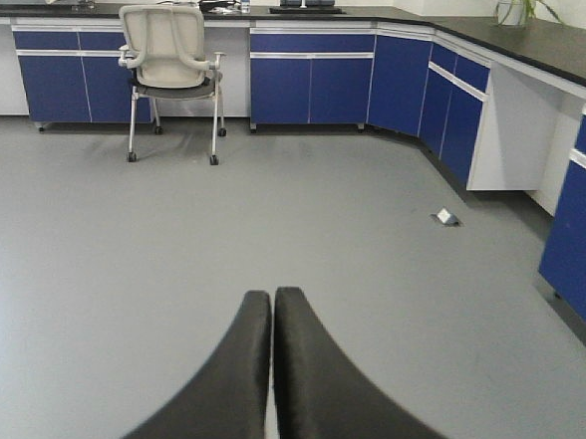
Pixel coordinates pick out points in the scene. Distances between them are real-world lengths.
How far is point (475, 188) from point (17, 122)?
3015 millimetres

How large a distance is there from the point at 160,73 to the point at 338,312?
1.689m

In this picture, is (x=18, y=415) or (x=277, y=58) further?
(x=277, y=58)

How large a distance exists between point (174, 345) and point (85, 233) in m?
0.845

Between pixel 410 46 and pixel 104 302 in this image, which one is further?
pixel 410 46

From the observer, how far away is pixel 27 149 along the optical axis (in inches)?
114.88

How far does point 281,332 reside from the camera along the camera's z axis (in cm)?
9.8

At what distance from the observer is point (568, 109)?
2146mm

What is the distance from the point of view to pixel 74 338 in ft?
4.928

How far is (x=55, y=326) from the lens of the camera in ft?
5.091

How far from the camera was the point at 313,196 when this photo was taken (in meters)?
2.427

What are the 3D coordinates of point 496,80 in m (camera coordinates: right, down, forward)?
(0.866, -0.596, 2.131)

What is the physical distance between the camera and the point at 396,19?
287.2cm

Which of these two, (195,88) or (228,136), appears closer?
(195,88)

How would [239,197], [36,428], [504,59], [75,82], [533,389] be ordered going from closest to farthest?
[36,428] → [533,389] → [504,59] → [239,197] → [75,82]

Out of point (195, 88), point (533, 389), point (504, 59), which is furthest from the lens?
point (195, 88)

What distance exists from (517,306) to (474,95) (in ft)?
3.368

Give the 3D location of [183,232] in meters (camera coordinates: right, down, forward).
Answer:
(-0.464, 0.055, 2.082)

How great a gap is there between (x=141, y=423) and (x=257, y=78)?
2.325 m

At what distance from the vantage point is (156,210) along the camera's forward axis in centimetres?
226.0

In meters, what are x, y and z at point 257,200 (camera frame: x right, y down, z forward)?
(-0.171, -0.092, 2.368)

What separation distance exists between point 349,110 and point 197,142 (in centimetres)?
101.0

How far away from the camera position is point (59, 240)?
200.6cm
